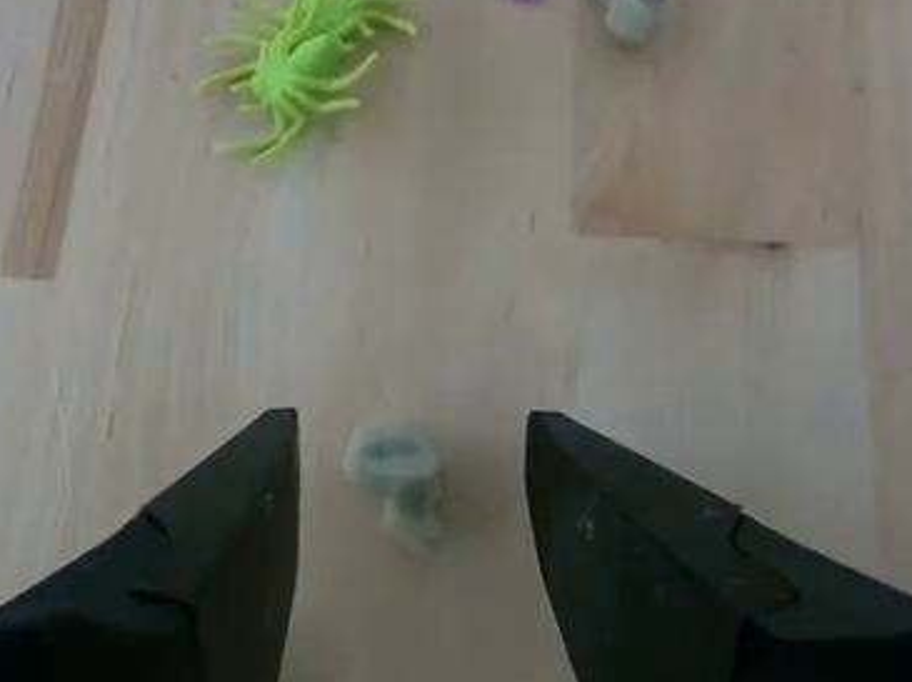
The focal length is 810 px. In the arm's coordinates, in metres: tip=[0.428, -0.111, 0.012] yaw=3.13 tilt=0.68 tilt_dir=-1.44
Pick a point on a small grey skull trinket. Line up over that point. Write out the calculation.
Small grey skull trinket: pixel (398, 480)
Where the gripper would land: (420, 460)
Error right in the image ≈ -0.003 m
Error up in the image ≈ -0.003 m
Image right, in the arm's axes = (cos(yaw), sin(yaw)) = (cos(3.13), sin(3.13)) = (-1.000, 0.012)
Image up, in the arm's axes = (-sin(yaw), cos(yaw)) = (-0.012, -1.000)
Move = error right * image right + error up * image up = -0.003 * (-1.000, 0.012) + (-0.003) * (-0.012, -1.000) = (0.003, 0.003) m
New position = tip + move = (0.428, -0.111) + (0.003, 0.003) = (0.431, -0.108) m
Distance to move = sqrt(0.003^2 + 0.003^2) = 0.004 m
Lined up before the move (within 0.02 m)? 0.004 < 0.02, so yes
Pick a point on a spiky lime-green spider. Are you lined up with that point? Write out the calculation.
Spiky lime-green spider: pixel (306, 63)
Where the gripper would land: (420, 460)
Error right in the image ≈ -0.017 m
Error up in the image ≈ 0.066 m
Image right, in the arm's axes = (cos(yaw), sin(yaw)) = (cos(3.13), sin(3.13)) = (-1.000, 0.012)
Image up, in the arm's axes = (-sin(yaw), cos(yaw)) = (-0.012, -1.000)
Move = error right * image right + error up * image up = -0.017 * (-1.000, 0.012) + 0.066 * (-0.012, -1.000) = (0.016, -0.066) m
New position = tip + move = (0.428, -0.111) + (0.016, -0.066) = (0.444, -0.177) m
Distance to move = sqrt(0.016^2 + (-0.066)^2) = 0.068 m
Lined up (within 0.02 m)? 0.068 >= 0.02, so no
